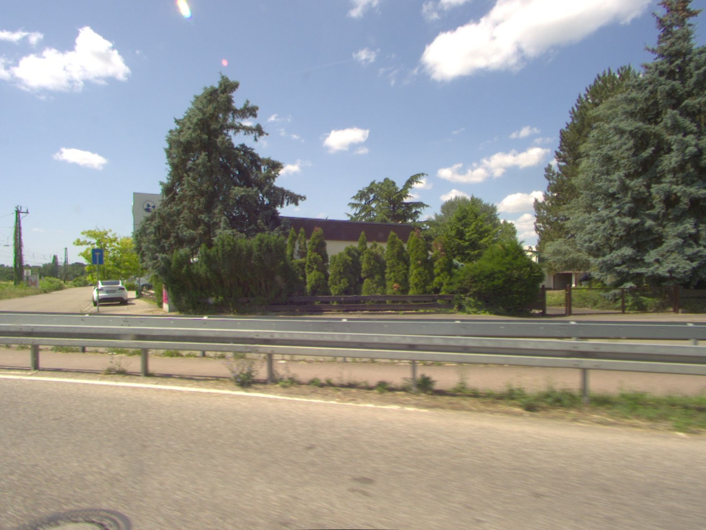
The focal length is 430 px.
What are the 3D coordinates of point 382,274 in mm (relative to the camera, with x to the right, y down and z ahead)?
(1113, 368, 16720)

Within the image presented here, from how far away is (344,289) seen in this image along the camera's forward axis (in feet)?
53.2

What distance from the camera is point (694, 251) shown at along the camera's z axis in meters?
17.9

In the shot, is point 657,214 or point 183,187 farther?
point 657,214

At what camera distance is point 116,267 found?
121ft

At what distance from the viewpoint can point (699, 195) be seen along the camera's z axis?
17.8m

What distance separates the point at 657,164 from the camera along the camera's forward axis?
65.5 ft

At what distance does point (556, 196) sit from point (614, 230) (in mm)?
19008

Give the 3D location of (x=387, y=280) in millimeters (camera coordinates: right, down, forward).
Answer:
(1307, 566, 16544)

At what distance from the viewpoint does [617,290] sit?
20075mm

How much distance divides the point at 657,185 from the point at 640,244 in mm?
2608

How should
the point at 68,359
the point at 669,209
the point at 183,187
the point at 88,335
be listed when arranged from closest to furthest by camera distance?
the point at 88,335, the point at 68,359, the point at 183,187, the point at 669,209

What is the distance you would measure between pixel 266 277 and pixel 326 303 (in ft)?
8.14

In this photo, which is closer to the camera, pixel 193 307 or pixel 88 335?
pixel 88 335

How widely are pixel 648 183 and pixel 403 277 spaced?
12.6 metres

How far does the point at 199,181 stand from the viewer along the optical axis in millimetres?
18893

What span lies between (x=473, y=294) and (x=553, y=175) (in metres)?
27.8

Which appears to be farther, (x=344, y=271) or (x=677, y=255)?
(x=677, y=255)

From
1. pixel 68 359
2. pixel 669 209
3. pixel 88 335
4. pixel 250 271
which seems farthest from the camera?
pixel 669 209

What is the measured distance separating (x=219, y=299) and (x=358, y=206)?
2539 centimetres

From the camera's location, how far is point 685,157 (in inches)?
715

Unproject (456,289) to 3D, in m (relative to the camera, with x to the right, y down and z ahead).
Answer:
(3.75, 0.85, 15.79)

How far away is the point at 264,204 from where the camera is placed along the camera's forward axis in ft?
65.7
